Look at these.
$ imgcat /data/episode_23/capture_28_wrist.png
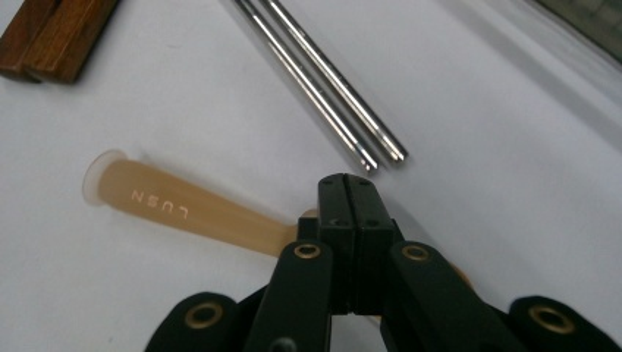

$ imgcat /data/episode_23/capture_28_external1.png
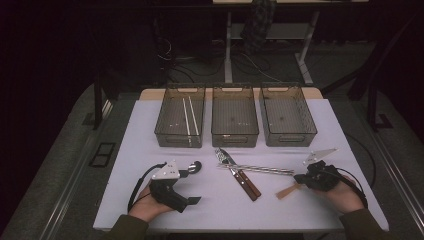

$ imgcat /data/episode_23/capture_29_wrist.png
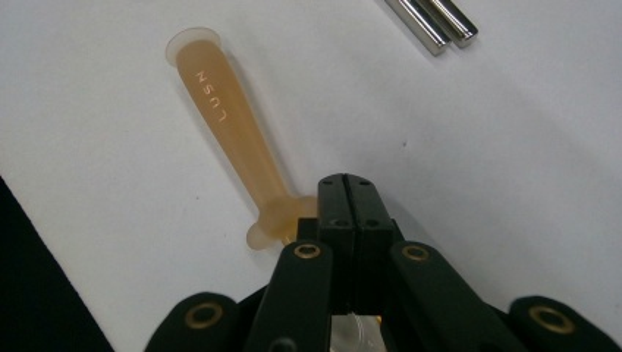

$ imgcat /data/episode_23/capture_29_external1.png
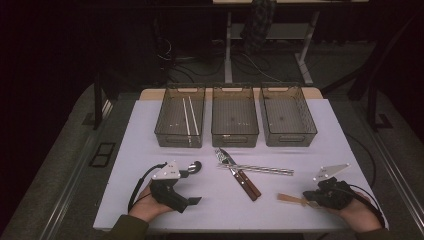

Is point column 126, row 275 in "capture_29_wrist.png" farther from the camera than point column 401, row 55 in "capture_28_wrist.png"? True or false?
false
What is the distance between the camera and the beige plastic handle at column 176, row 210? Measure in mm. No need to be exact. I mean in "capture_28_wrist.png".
110
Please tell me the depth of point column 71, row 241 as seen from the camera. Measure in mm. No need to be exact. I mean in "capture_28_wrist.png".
115
